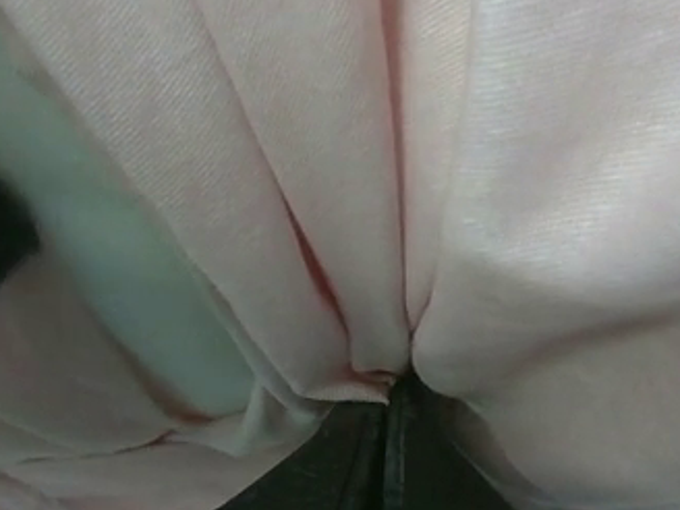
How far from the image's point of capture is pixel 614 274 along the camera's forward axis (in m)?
0.108

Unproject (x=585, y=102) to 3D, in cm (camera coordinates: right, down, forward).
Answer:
(3.2, -2.0, 10.4)

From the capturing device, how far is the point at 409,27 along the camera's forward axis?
0.113m

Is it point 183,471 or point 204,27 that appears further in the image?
point 183,471

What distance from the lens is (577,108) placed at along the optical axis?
10.5cm

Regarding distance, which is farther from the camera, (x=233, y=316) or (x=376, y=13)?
(x=233, y=316)

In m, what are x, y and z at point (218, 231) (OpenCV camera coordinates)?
(-0.018, -0.004, 0.127)

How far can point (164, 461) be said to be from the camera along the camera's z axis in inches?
6.69

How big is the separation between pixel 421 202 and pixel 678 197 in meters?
0.037

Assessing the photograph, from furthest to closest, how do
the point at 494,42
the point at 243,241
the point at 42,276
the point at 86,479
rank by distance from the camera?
the point at 86,479
the point at 42,276
the point at 243,241
the point at 494,42

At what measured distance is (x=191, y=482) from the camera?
0.549 ft

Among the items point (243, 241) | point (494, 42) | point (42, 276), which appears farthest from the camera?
point (42, 276)

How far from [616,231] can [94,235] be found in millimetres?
87

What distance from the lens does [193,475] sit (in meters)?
0.167

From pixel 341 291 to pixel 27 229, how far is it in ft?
0.164

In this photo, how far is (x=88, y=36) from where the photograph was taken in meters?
0.116

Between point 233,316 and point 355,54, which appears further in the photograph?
point 233,316

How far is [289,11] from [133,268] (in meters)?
0.057

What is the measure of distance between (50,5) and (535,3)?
0.212 ft

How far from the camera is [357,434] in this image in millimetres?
109

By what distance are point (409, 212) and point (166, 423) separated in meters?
0.074

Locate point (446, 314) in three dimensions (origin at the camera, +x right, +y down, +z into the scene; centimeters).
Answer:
(1.6, 0.9, 12.1)

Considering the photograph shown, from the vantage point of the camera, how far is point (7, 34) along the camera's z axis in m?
0.126
